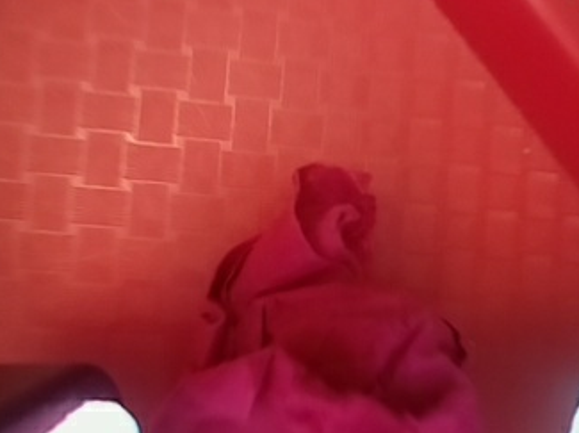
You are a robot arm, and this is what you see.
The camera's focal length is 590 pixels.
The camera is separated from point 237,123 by 10.6 cm.
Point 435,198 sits 11.1 cm from the camera.
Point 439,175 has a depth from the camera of 11.0 cm.
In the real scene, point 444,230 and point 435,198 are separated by 0.6 cm, point to point.
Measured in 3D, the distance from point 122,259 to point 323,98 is 4.6 cm.
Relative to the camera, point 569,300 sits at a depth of 11.5 cm.
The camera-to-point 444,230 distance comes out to 11.1 cm.
